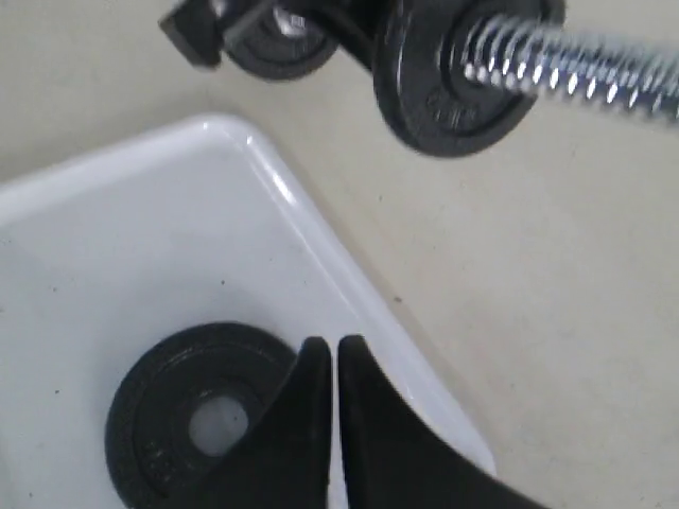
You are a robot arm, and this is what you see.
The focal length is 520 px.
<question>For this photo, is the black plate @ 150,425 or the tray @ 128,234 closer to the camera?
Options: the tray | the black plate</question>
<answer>the black plate</answer>
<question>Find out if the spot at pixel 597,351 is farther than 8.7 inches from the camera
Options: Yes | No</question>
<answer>Yes</answer>
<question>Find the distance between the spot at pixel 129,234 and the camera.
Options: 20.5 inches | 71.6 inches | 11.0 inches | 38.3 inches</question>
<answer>11.0 inches</answer>
